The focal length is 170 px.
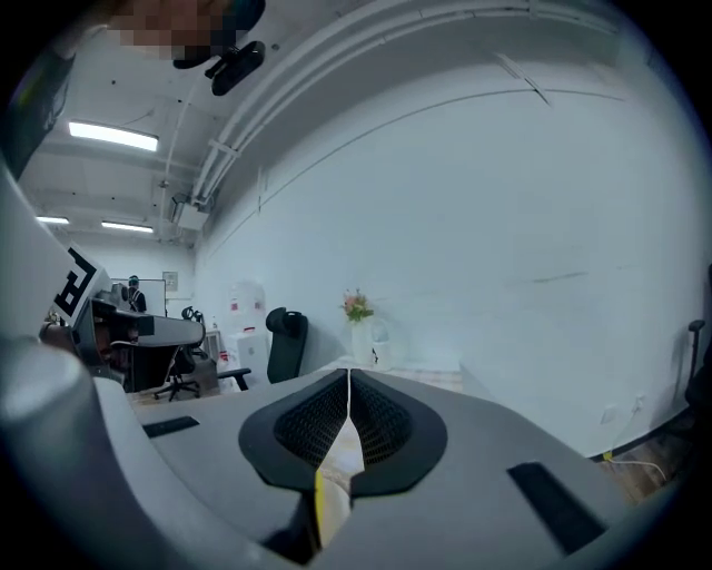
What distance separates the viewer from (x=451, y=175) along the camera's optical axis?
2.177 feet

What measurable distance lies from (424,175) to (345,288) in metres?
0.752

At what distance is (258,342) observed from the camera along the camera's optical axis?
138.1cm

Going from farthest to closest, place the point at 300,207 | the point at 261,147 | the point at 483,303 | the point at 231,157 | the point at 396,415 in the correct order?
the point at 261,147 > the point at 231,157 > the point at 300,207 > the point at 483,303 > the point at 396,415

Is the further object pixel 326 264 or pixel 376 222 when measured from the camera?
pixel 326 264

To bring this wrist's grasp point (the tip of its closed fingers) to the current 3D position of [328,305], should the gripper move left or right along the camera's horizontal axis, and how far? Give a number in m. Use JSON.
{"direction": "left", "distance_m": 0.146}

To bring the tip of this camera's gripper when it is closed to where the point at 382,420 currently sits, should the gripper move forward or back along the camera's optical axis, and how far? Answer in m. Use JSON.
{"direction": "back", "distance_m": 0.033}

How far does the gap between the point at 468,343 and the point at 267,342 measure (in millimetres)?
1573

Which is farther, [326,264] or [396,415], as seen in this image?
[326,264]

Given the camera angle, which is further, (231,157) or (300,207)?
(231,157)

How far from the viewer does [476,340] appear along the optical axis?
602mm

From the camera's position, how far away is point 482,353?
583mm

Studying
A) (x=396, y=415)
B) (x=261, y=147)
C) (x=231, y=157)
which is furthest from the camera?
(x=261, y=147)

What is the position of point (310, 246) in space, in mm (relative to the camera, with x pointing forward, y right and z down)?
(1142, -296, -273)

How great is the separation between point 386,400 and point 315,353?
3.732ft

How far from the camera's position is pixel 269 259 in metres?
1.440

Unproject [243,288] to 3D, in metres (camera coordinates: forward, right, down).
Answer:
(1.409, -1.027, 0.031)

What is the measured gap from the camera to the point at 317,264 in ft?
3.615

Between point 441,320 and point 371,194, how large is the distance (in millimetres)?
767

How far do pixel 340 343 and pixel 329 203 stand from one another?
2.991 feet

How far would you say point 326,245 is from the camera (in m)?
1.065

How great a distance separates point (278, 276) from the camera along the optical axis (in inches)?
53.28

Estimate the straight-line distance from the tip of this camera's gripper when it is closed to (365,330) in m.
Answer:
0.688

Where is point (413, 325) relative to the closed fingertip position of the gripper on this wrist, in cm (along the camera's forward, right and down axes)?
(65.1, 29.0, 13.6)

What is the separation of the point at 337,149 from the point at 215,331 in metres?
3.053

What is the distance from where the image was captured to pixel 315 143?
1.194 m

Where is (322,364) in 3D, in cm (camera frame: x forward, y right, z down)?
(106.4, -21.0, 53.2)
